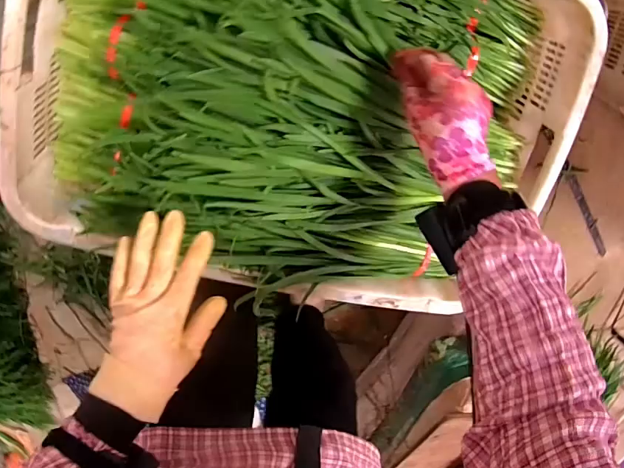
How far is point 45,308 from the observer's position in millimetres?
946

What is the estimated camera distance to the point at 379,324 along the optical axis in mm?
1111

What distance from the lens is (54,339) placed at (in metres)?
1.002

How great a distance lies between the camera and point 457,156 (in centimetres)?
37.9

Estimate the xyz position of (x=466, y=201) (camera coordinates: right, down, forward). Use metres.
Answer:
(0.132, -0.024, 0.374)

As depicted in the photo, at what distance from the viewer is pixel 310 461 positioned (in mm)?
449

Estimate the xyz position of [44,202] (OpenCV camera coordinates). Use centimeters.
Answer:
(-32.4, -3.3, 48.8)

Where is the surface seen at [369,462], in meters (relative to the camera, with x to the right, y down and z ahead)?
(0.082, 0.280, 0.511)

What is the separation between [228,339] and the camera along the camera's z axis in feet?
2.227

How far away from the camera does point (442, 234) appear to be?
40.8 cm

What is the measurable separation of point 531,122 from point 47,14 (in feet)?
2.057

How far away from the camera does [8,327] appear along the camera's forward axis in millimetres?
890

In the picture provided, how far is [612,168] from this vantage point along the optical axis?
995 millimetres
